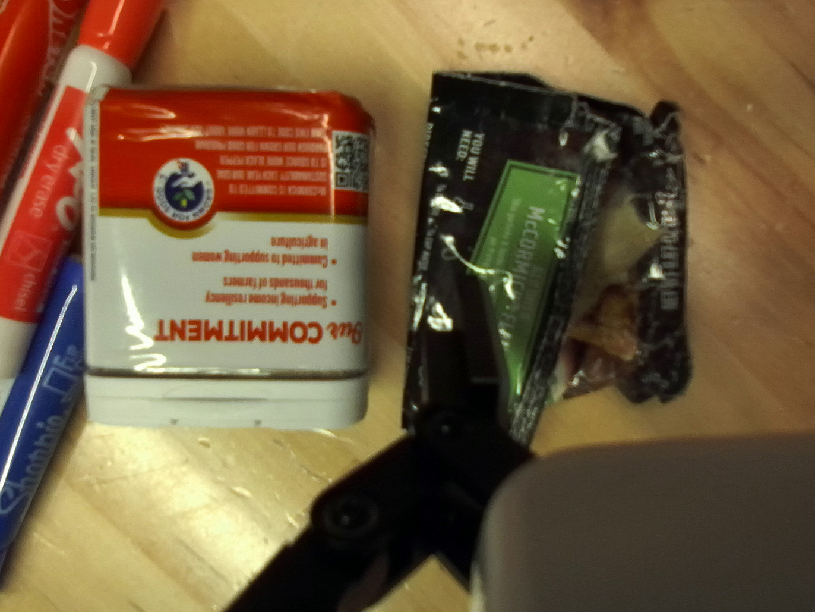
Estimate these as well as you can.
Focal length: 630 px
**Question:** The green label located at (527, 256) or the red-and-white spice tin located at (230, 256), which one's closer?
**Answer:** red-and-white spice tin

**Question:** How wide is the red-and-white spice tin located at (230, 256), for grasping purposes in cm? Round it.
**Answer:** 7

